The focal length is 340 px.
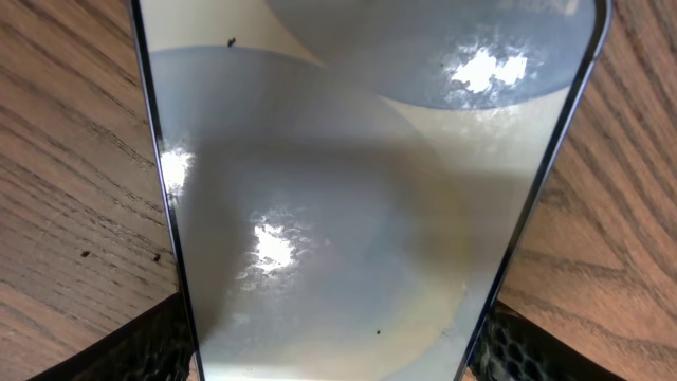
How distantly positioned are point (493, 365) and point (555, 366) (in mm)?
27

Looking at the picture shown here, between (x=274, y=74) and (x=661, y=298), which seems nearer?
(x=274, y=74)

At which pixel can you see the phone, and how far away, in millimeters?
(339, 191), 66 millimeters

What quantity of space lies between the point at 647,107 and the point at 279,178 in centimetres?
7.5

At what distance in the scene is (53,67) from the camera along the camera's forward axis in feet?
0.22

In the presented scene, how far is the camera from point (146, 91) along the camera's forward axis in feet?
0.22

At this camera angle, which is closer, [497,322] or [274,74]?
[274,74]

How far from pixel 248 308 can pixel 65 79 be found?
6.1 cm

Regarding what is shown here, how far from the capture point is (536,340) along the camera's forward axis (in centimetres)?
6.9

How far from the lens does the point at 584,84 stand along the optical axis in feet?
0.21

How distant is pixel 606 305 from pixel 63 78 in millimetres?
143

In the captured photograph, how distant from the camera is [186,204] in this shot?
0.232 feet

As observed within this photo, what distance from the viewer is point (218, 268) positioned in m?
0.08

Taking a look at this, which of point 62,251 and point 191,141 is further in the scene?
point 62,251

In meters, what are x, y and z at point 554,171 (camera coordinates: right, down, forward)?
(0.048, -0.004, 0.076)

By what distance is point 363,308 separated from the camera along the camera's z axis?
0.08 metres

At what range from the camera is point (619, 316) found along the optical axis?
96 millimetres

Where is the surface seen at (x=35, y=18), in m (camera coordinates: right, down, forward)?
(-0.056, -0.032, 0.063)
